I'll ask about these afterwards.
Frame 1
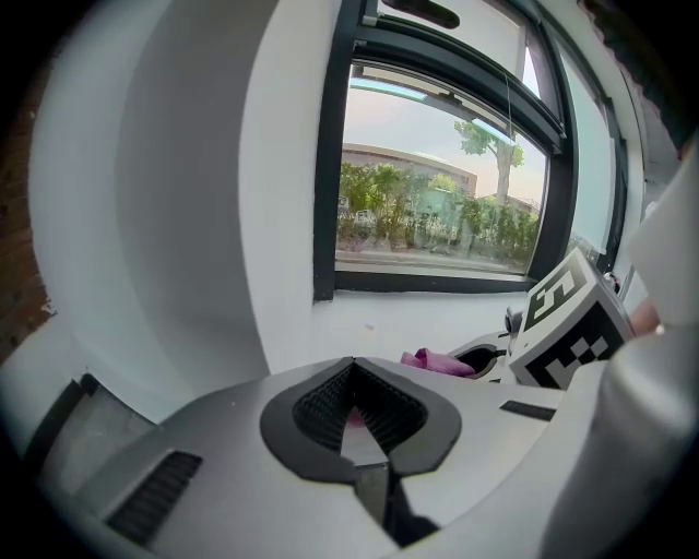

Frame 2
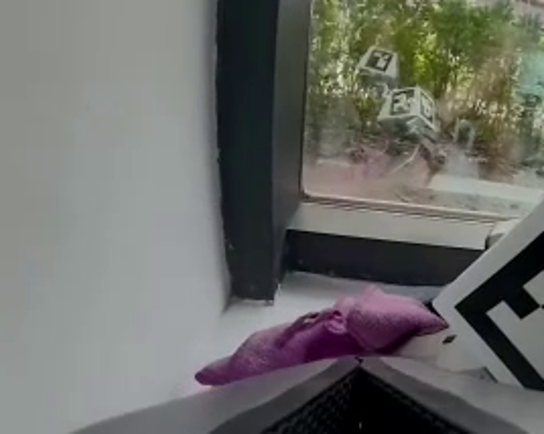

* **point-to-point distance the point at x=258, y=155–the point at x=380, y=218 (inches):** 6.6
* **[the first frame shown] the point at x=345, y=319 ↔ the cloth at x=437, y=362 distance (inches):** 7.8
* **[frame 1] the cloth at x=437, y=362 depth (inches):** 5.4
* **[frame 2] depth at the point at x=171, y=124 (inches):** 7.0
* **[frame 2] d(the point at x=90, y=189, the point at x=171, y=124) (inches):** 2.6
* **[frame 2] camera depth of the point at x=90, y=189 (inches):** 5.1
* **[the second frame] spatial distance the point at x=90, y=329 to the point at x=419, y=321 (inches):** 6.8
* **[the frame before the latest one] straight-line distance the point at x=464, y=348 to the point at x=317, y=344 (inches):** 8.3
